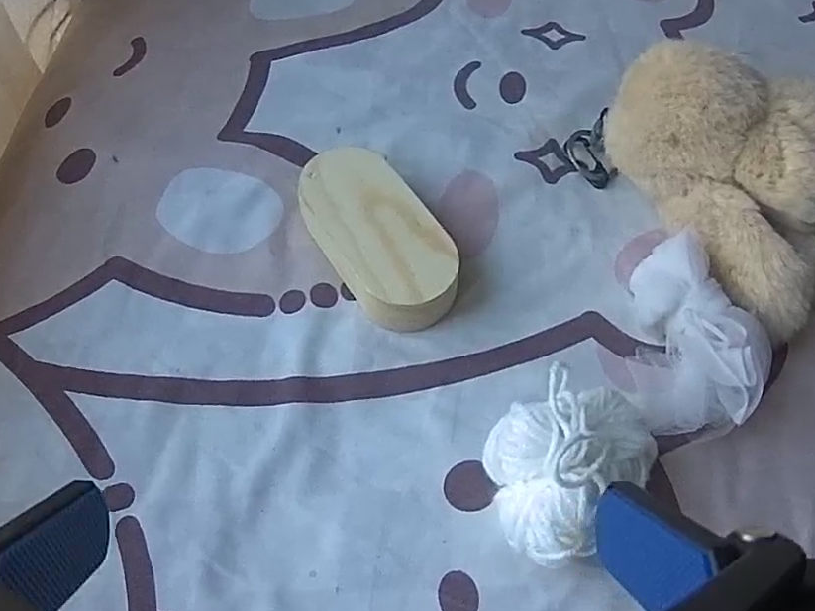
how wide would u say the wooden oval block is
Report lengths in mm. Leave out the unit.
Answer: 49
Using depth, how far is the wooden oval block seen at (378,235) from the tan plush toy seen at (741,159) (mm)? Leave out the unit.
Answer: 163
